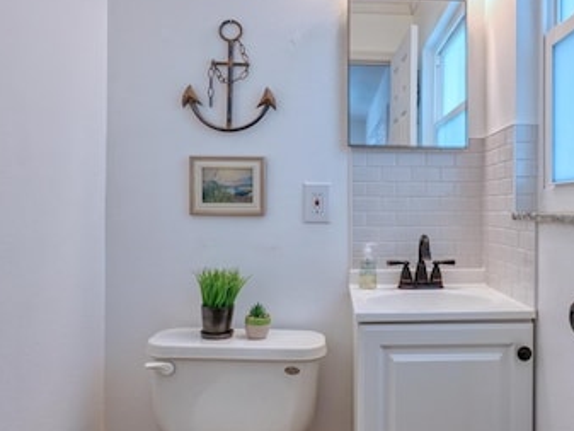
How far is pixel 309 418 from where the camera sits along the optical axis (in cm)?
144

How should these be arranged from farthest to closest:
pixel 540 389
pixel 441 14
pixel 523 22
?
pixel 441 14
pixel 523 22
pixel 540 389

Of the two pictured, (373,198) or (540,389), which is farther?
(373,198)

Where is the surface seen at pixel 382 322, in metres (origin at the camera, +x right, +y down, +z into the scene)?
(0.25, 0.28, 1.21)

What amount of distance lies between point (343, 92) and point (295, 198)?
399mm

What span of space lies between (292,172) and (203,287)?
1.56ft

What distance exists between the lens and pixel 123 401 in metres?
1.71

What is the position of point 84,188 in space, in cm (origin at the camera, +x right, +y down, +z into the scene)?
(-59, -8, 159)

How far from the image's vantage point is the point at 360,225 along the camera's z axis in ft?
5.41

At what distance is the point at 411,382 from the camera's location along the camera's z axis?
1.20m

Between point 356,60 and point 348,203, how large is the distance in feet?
1.61

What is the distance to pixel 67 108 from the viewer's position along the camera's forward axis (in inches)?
58.5

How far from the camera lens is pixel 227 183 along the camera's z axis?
5.53 ft

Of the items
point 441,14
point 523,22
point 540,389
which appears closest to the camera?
point 540,389

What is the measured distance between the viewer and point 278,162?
168 centimetres

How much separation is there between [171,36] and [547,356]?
5.01ft

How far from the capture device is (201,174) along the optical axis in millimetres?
1696

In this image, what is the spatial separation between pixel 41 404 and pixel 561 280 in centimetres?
132

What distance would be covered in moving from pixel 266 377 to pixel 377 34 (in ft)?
3.86

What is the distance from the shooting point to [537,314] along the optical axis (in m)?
1.16

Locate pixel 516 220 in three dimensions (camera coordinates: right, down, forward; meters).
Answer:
(0.66, 0.01, 1.30)

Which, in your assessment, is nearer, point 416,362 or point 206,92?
point 416,362

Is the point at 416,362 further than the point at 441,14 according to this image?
No
